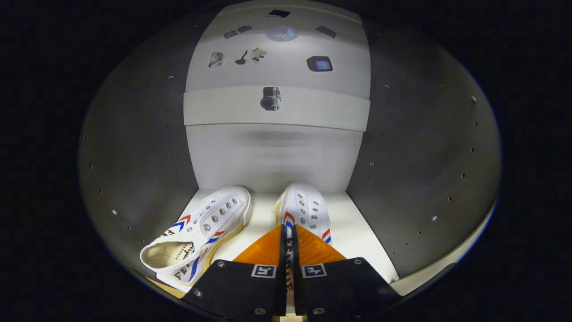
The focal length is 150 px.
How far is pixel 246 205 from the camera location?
0.21 m

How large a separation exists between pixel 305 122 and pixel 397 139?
0.14 m

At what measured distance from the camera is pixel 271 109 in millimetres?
202

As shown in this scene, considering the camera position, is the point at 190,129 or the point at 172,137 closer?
the point at 172,137

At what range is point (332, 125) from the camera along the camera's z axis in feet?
0.73

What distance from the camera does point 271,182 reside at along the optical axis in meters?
0.27

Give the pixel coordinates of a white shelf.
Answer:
[277,109]

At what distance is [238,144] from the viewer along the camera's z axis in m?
0.23

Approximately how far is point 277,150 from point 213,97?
0.476 ft

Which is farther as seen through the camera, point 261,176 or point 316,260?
point 261,176

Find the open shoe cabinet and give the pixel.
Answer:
(134,148)

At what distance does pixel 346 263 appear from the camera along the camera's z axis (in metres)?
0.07

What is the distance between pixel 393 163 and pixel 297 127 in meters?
0.15

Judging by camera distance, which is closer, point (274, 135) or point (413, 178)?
point (413, 178)

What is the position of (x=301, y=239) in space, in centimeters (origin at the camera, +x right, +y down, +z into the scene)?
(1.0, 7.1, 10.9)

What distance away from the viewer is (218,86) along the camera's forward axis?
0.18 m

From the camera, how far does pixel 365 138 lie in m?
0.23

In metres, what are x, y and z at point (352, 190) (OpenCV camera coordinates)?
(0.127, 0.054, 0.274)

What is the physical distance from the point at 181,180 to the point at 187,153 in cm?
6.0
